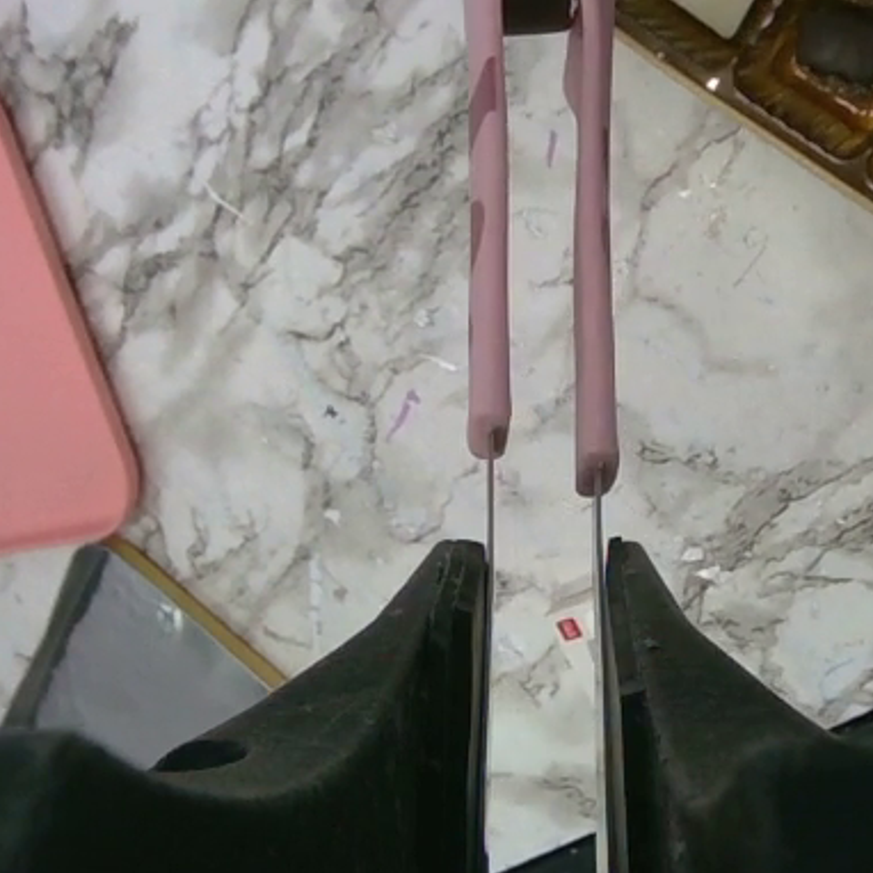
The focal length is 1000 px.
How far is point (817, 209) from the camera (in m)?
0.316
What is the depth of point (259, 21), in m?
0.364
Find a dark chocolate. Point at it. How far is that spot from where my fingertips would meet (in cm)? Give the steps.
Where the fingertips would meet: at (549, 567), depth: about 14.9 cm
Dark chocolate: at (851, 39), depth: about 26.8 cm
Forward = object depth - fingertip depth = 26.8 - 14.9 = 11.9 cm
Right of the fingertips: about 7.8 cm
Down from the fingertips: about -12.8 cm
Total distance = sqrt(forward^2 + right^2 + down^2) = sqrt(11.9^2 + 7.8^2 + (-12.8)^2) = 19.1 cm
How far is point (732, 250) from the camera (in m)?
0.329
